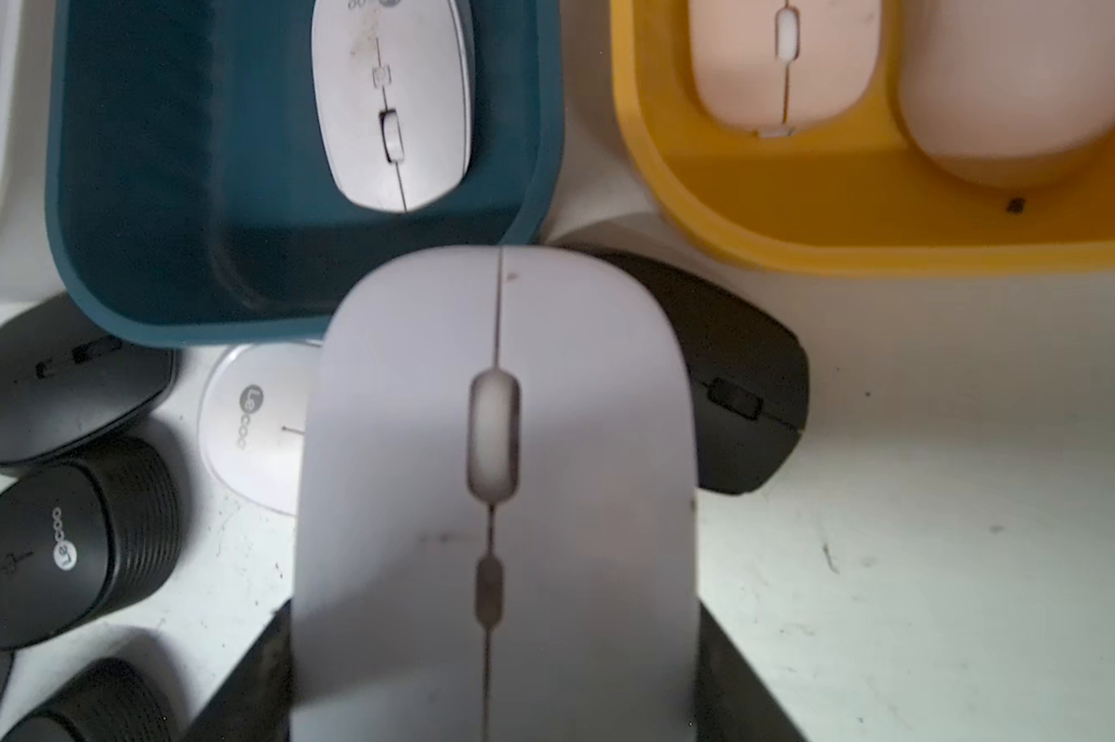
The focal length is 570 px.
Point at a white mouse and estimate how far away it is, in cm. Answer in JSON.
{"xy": [497, 574], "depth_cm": 7.2}
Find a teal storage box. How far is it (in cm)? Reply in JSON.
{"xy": [210, 239], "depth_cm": 23.0}
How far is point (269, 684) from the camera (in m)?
0.075
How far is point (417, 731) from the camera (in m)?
0.071
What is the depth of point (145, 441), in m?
0.226
